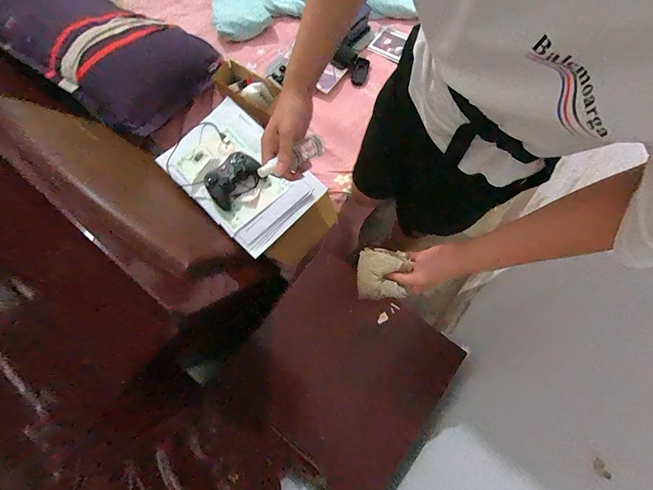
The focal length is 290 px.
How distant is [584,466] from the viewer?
1.385 feet

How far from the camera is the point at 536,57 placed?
9.13 inches

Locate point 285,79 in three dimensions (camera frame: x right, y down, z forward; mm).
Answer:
(-59, -243, 426)

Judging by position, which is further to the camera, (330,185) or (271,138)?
(330,185)

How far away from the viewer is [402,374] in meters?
0.791

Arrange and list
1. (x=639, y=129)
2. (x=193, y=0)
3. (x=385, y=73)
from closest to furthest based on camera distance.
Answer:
(x=639, y=129), (x=385, y=73), (x=193, y=0)

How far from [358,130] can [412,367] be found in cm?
80.3

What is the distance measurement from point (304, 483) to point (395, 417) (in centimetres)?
26.4

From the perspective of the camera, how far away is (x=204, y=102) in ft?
3.312

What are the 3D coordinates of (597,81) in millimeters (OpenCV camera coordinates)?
(191, -116, 205)

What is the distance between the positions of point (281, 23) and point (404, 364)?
4.154 ft

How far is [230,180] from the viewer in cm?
71.5

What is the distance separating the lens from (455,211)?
0.708 meters

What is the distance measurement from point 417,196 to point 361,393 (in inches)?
21.29

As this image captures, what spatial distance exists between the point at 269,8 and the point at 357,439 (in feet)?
4.743

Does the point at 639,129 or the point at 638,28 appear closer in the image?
the point at 638,28

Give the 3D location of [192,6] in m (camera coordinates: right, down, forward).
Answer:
(-0.545, -0.974, 1.185)

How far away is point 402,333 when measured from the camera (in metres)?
0.821

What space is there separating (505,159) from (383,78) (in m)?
0.748

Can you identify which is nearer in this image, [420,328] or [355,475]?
[355,475]

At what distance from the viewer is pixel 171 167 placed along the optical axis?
30.60 inches

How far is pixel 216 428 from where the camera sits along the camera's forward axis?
0.667 meters

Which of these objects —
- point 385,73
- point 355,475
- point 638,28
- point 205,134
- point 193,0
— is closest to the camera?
point 638,28
